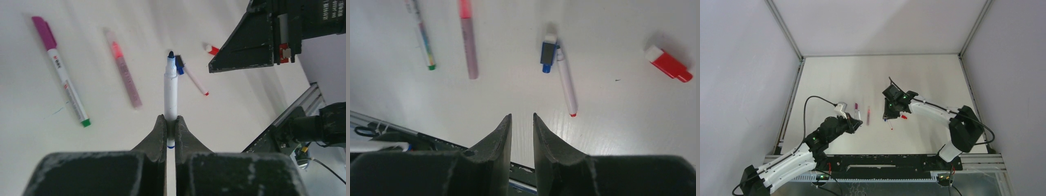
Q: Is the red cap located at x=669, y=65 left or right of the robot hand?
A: Right
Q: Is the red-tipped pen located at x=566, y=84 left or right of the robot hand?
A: Right
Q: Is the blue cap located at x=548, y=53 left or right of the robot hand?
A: Right
